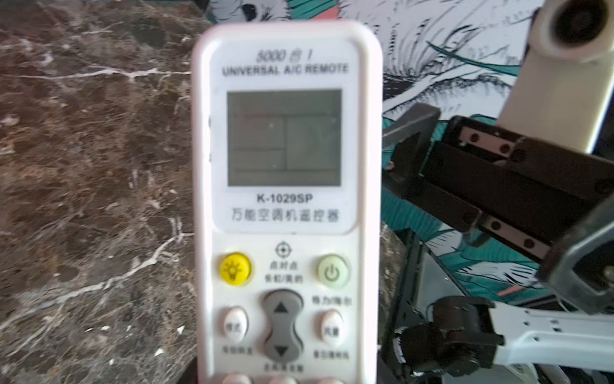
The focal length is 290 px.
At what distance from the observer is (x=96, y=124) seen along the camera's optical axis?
1.139ft

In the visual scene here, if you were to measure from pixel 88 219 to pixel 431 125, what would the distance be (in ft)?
1.106

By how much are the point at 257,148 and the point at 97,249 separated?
11.81 inches

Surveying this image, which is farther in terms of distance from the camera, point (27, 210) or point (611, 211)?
point (27, 210)

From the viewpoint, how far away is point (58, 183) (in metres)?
0.286

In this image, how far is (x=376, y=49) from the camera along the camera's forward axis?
2.85 inches

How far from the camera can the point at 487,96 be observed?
0.556 m

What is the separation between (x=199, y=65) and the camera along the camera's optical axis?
70 mm

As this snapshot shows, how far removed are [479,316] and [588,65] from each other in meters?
0.329

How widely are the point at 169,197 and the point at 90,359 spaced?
18.5cm

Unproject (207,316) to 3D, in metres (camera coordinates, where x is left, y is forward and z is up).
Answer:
(0.027, 0.072, -0.031)

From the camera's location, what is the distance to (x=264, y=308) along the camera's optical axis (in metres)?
0.071

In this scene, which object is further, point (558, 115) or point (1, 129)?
point (1, 129)

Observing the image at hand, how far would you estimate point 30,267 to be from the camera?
238 millimetres

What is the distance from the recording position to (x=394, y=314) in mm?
523

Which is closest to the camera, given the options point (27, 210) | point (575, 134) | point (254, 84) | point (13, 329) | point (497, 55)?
point (254, 84)

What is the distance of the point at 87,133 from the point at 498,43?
2.102ft

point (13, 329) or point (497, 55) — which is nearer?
point (13, 329)

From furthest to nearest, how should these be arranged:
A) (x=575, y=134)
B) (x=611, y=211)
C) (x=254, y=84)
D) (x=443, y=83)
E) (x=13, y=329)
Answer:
(x=443, y=83)
(x=13, y=329)
(x=575, y=134)
(x=611, y=211)
(x=254, y=84)

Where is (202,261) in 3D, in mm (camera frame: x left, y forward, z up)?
(27, 72, -17)

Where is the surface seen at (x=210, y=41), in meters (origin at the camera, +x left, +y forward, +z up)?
(0.024, 0.070, 0.034)

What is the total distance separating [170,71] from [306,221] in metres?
0.511

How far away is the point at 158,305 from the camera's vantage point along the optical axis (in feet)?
0.946
